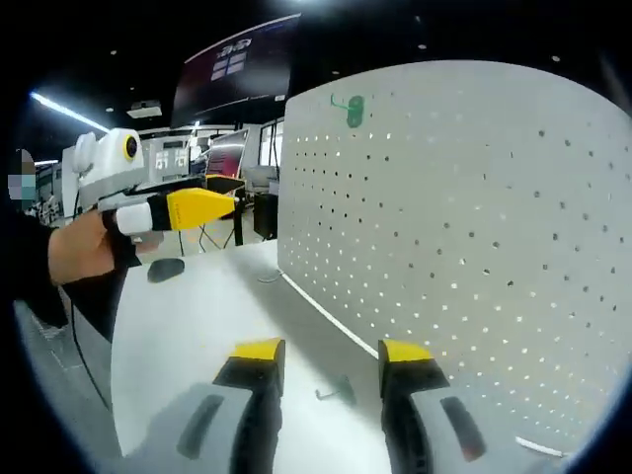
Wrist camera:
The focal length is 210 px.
Pick the farther one: the mounting plate @ (474,217) or the mounted green hook @ (351,108).
Answer: mounted green hook
From the camera's point of view, is the spot at pixel (212,228) or the loose hook @ (336,394) farther away?
Answer: spot at pixel (212,228)
I need to know which of the table @ (197,326) and the spot at pixel (433,194) is farther from the camera.
Answer: table @ (197,326)
Identify whichever of the spot at pixel (241,154) and the spot at pixel (164,339) lies farther from the camera.
Answer: spot at pixel (241,154)
More than 240 mm between the camera and the spot at pixel (266,250)?
Answer: Yep
